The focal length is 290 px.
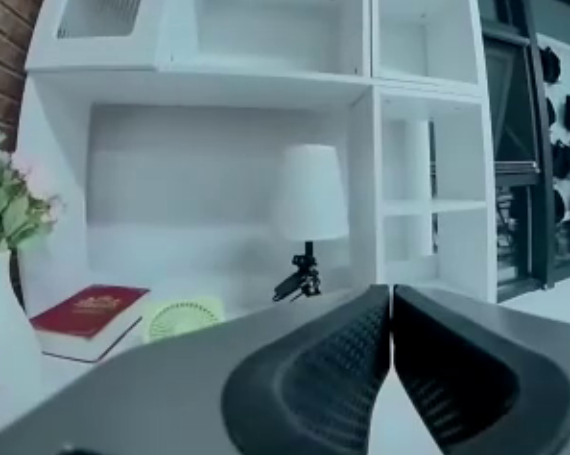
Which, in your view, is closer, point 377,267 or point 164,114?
point 377,267

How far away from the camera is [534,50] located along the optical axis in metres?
1.01

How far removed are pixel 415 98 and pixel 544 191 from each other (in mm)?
1270

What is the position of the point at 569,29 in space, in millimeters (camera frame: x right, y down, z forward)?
(2057, -1391, 1118)

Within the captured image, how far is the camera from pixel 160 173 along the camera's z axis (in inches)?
32.41

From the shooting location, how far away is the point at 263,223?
851 millimetres

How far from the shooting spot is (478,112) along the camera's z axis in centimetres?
51.3

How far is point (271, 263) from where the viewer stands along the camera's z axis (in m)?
0.87

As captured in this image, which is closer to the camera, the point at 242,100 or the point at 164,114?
the point at 242,100

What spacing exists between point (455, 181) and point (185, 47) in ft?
2.42

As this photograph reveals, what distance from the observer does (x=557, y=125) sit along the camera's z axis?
3.839 feet

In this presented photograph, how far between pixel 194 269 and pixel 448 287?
0.69m

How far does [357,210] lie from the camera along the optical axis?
0.64 meters

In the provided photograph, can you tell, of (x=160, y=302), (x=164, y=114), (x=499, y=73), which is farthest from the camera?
(x=499, y=73)

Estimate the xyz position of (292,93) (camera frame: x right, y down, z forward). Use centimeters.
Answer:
(0.5, -28.5, 59.2)

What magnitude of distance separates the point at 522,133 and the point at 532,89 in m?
0.27

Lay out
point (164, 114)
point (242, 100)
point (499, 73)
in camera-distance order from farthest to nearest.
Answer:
point (499, 73) > point (164, 114) > point (242, 100)

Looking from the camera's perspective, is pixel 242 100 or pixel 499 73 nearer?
pixel 242 100

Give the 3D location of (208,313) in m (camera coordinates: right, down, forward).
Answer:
(-0.131, 0.146, 0.526)

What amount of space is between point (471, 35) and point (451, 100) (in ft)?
0.65

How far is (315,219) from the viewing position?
1.718 ft

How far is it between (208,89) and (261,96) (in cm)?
11.9

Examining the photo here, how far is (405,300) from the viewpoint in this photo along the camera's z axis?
0.326ft
